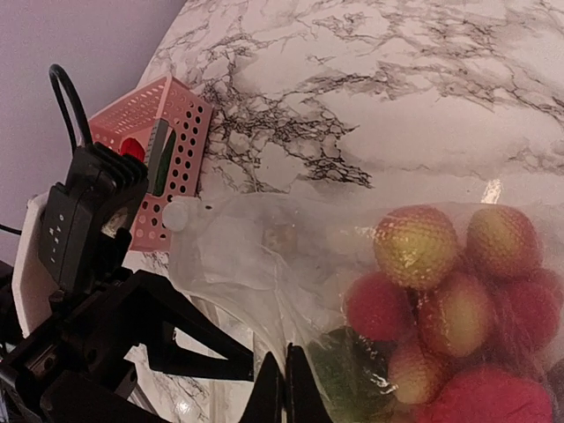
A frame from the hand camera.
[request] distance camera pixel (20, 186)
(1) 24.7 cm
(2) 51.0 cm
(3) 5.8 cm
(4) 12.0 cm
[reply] 2
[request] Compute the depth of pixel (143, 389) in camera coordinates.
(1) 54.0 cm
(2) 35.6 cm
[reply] 2
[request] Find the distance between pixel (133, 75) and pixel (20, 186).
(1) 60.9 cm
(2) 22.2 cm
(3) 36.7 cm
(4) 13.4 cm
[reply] 3
